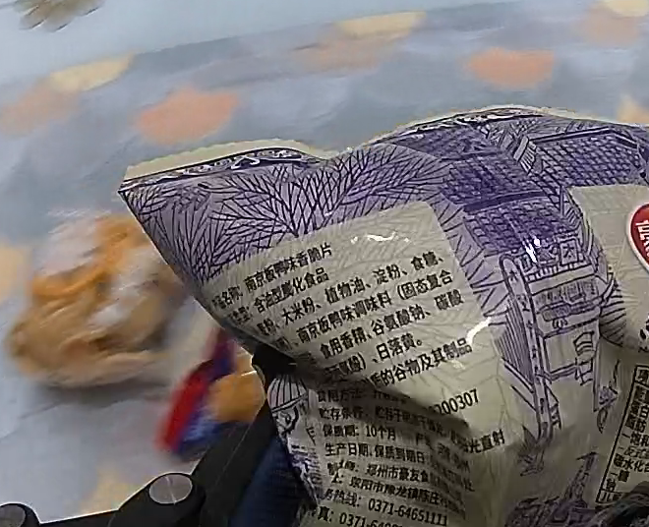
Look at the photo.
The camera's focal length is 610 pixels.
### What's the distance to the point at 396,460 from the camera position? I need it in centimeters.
8.9cm

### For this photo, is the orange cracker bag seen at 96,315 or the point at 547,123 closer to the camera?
The point at 547,123

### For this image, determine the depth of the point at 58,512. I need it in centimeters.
24.1cm

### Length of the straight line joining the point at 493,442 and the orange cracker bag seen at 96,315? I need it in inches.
7.7in

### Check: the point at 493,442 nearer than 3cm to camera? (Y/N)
N

